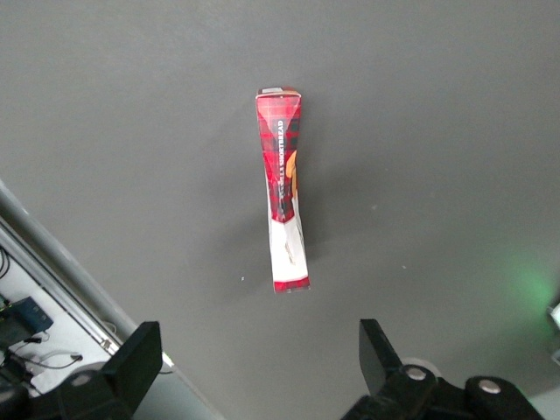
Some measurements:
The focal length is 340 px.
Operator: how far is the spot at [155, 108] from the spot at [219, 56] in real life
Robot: 9.5 centimeters
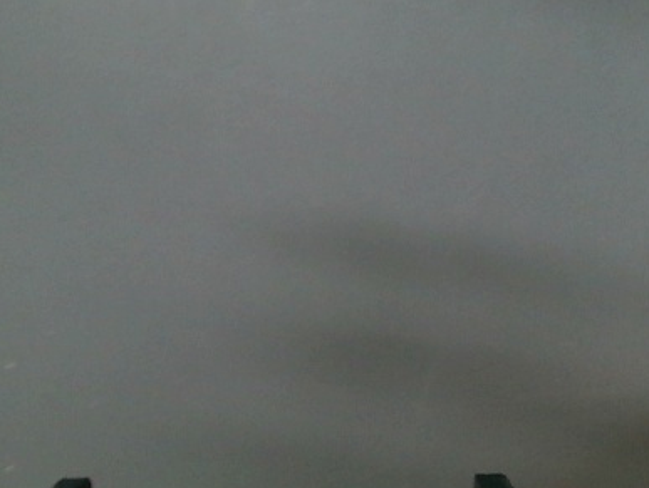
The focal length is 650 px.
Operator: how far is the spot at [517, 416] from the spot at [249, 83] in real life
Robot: 38.5 centimeters
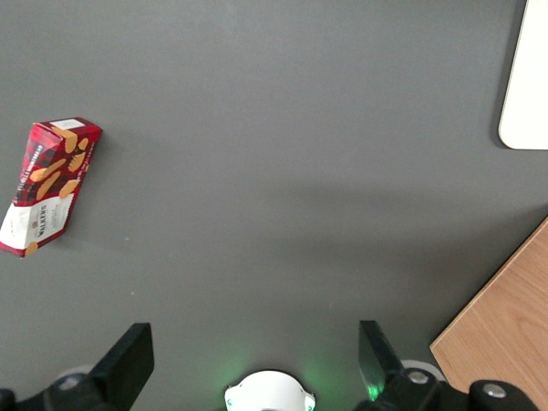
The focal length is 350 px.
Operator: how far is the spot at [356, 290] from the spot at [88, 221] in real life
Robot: 49.6 centimeters
